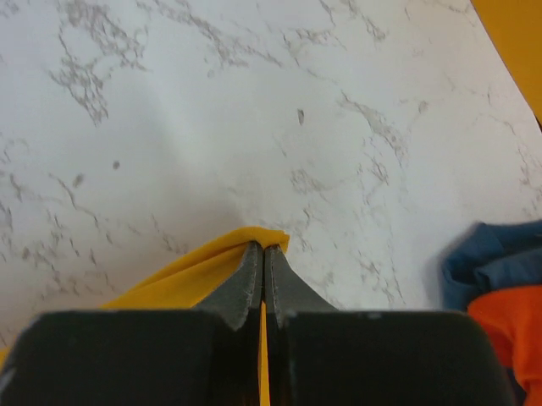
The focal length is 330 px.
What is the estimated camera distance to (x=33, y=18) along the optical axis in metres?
0.231

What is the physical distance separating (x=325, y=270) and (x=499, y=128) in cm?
21.2

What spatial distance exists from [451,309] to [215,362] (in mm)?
265

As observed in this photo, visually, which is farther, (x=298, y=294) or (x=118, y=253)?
(x=118, y=253)

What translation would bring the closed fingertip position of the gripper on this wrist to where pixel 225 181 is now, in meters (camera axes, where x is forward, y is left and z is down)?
(0.095, 0.030, -0.037)

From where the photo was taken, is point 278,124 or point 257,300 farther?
point 278,124

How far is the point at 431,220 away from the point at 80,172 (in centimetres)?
27.2

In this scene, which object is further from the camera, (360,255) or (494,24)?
(494,24)

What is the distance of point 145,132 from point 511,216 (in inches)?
12.43

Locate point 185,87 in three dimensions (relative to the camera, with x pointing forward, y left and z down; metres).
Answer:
(0.246, 0.062, -0.087)

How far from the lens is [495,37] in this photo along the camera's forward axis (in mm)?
306

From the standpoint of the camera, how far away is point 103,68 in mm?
236

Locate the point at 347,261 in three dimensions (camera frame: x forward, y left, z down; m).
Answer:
(0.255, -0.060, 0.045)

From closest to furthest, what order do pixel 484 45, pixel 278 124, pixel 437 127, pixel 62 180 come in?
pixel 62 180 < pixel 278 124 < pixel 437 127 < pixel 484 45

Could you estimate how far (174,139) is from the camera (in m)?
0.240

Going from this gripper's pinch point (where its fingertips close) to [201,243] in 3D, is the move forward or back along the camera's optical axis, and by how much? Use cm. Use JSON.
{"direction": "forward", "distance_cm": 8.6}

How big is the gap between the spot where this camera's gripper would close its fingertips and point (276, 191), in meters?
0.106

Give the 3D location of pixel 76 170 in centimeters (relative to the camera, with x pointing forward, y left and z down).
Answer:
(22.5, 13.2, -2.3)

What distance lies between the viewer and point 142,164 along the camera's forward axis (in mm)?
234

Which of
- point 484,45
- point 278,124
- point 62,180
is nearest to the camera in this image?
point 62,180

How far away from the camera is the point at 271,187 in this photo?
25.0 centimetres

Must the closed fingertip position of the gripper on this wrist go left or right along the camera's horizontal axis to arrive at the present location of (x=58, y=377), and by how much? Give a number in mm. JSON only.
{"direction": "left", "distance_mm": 18}

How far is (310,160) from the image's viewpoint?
0.850ft

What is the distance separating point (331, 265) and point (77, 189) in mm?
189

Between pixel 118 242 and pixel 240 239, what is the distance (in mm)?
111

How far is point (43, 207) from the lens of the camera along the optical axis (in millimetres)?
218

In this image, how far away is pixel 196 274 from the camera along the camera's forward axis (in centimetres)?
15.7
